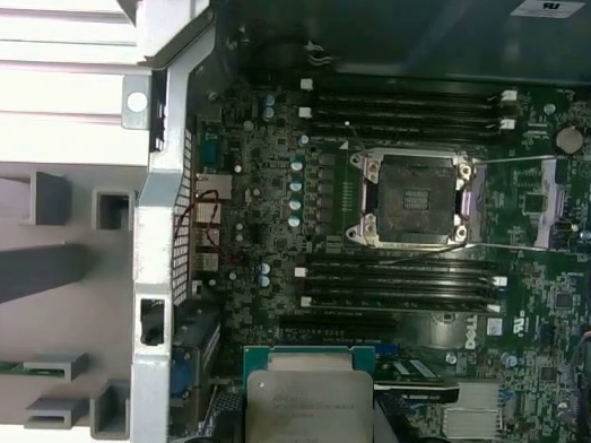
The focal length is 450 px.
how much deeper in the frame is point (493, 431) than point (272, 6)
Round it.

10 cm

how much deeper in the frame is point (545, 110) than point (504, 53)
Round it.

5 cm

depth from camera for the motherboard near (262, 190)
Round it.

34 cm

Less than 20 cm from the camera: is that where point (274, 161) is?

Nope

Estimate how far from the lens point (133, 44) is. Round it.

35 cm

